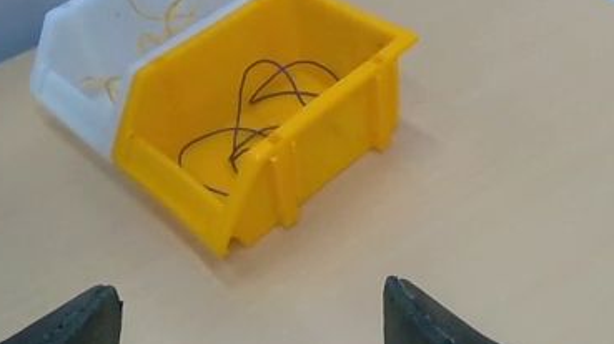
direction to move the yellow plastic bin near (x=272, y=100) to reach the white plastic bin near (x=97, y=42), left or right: left
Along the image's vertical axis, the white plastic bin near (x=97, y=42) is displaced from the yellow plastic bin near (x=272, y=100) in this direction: up.
